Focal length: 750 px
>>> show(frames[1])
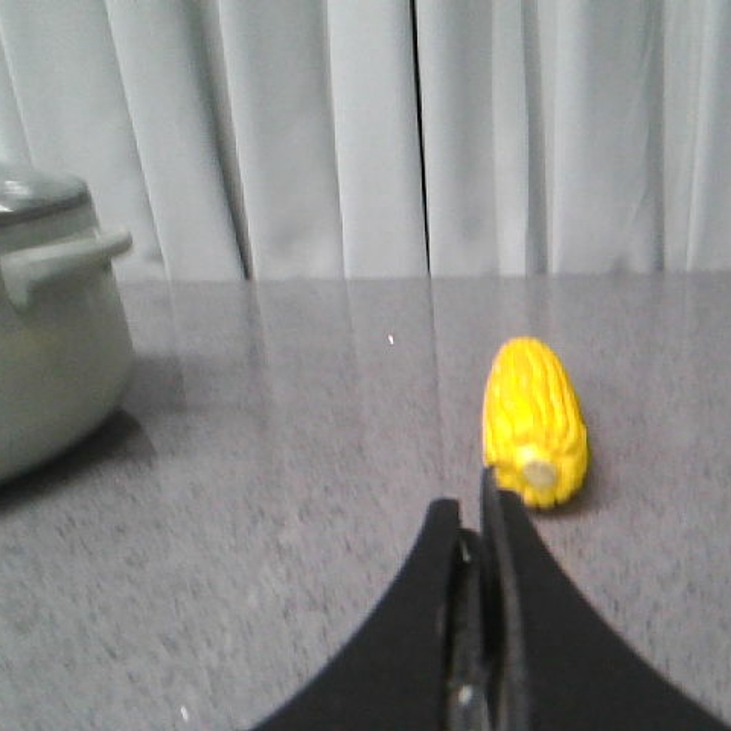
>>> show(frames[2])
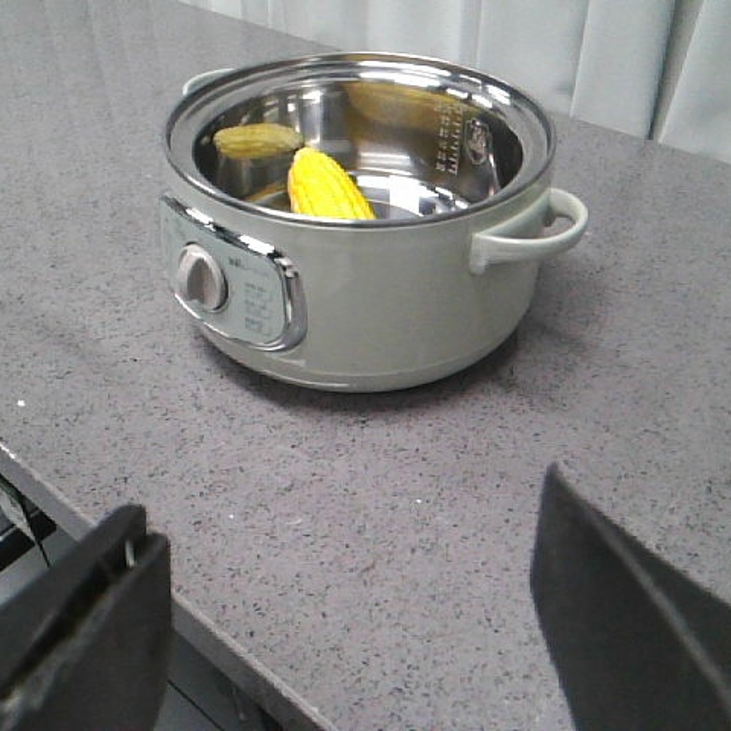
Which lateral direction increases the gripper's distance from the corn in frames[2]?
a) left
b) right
b
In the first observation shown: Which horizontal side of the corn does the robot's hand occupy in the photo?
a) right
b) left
b
